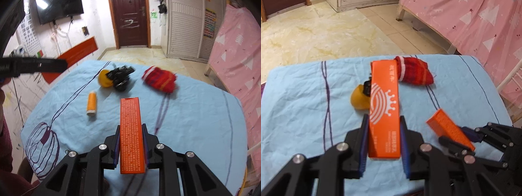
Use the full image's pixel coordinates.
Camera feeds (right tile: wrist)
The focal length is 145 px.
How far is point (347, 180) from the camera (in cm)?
16.8
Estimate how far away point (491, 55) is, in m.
1.053
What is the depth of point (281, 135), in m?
0.185
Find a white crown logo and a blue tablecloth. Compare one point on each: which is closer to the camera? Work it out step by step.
White crown logo: at (384, 107), depth ~ 11.4 cm
Blue tablecloth: at (299, 107), depth ~ 22.0 cm
Comparison: 11.4 < 22.0
Closer to the camera: white crown logo
